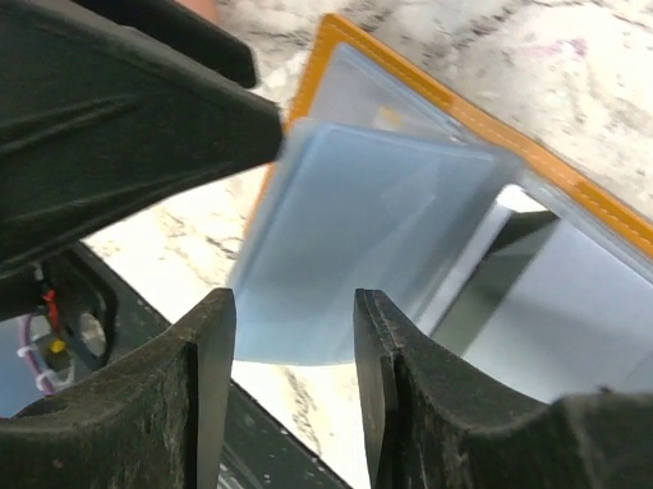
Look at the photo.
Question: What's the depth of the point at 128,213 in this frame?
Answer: 125 millimetres

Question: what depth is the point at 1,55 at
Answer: 99 millimetres

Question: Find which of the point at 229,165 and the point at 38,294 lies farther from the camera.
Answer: The point at 38,294

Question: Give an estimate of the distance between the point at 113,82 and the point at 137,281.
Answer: 233 millimetres

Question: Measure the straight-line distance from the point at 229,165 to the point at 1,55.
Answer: 50 millimetres

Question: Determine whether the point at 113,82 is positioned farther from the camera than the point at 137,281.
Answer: No

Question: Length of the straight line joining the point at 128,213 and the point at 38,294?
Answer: 312 millimetres

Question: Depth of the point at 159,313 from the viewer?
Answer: 320 millimetres

